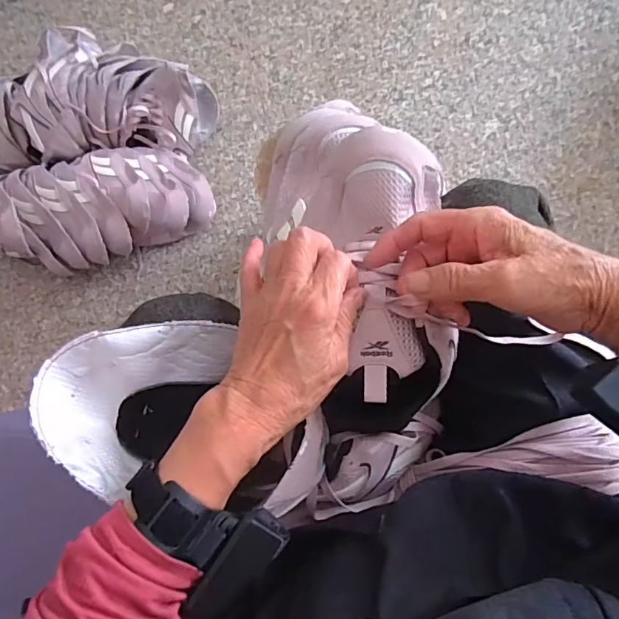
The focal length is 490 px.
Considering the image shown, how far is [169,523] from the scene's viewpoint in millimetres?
273

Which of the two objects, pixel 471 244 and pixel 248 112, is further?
pixel 248 112

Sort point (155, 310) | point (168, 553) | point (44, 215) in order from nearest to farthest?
point (168, 553)
point (155, 310)
point (44, 215)

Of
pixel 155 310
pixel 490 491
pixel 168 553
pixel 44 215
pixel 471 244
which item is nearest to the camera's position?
pixel 168 553

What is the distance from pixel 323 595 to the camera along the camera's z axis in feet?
1.104

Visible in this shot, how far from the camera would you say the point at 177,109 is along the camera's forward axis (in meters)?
0.851

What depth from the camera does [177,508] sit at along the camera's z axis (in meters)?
0.274

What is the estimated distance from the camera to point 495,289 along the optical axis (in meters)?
0.294

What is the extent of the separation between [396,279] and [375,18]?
804 mm

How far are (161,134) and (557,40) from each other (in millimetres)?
734

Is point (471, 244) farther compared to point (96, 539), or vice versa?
point (471, 244)

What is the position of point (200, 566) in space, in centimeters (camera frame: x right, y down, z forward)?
(-6.6, 15.6, 28.5)

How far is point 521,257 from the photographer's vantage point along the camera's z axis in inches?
11.56

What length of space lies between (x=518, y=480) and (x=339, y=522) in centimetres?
13.9

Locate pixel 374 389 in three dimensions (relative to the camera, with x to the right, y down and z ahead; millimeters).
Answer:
(46, 58, 346)

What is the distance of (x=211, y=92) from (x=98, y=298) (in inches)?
17.48

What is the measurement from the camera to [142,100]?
33.66 inches

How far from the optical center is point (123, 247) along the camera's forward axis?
2.690 feet

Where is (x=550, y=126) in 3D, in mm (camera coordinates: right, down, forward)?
(425, -320, 899)

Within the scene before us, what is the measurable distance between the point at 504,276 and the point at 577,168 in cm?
72.8

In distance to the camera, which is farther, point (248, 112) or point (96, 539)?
point (248, 112)

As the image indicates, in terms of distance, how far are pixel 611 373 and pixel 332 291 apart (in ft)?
0.546

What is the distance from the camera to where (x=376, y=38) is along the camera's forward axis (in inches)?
37.62
